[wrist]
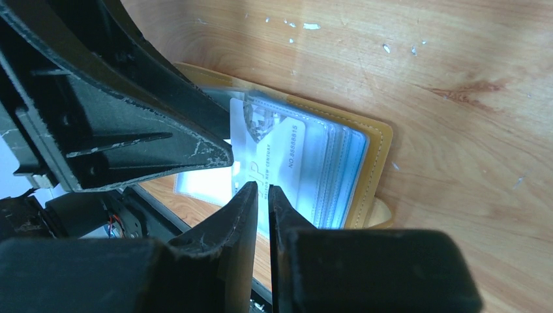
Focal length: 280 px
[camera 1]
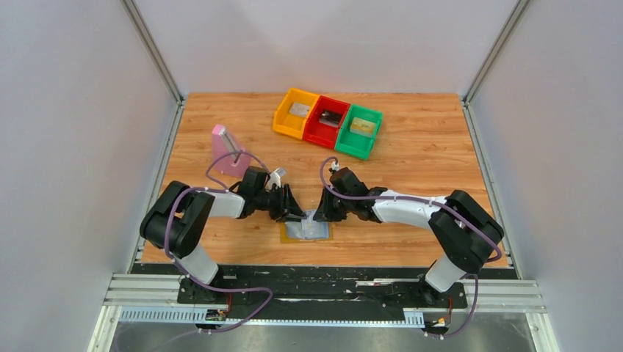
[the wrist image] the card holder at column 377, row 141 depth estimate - 13.5 centimetres
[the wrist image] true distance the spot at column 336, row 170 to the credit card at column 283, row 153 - 3.1 centimetres
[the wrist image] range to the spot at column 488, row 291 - 13.0 centimetres
